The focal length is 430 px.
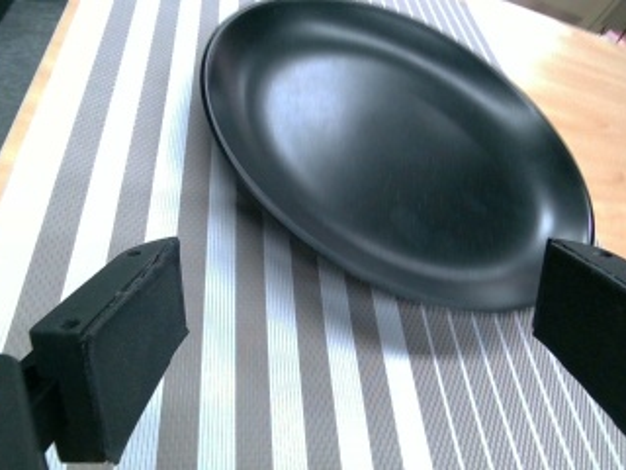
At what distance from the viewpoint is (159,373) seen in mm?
83

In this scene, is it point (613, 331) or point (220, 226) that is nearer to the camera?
point (613, 331)

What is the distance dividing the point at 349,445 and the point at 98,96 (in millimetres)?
178

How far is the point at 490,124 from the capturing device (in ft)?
0.85

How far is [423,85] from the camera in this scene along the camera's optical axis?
0.27m

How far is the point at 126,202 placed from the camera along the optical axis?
6.54 inches

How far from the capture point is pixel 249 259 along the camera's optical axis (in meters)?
0.17

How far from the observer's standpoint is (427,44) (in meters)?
0.27

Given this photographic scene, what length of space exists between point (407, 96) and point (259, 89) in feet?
0.32

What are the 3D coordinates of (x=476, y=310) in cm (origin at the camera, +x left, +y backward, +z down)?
(-6.1, -15.6, 2.8)

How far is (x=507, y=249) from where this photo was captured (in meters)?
0.21

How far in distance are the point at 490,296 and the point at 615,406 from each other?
0.10 metres

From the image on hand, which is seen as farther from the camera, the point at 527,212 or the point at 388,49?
the point at 388,49

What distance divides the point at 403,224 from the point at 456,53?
0.14 metres

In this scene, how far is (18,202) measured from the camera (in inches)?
6.01

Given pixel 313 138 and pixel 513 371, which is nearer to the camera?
pixel 513 371

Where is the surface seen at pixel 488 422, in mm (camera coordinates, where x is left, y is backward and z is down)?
(-68, -162, 73)
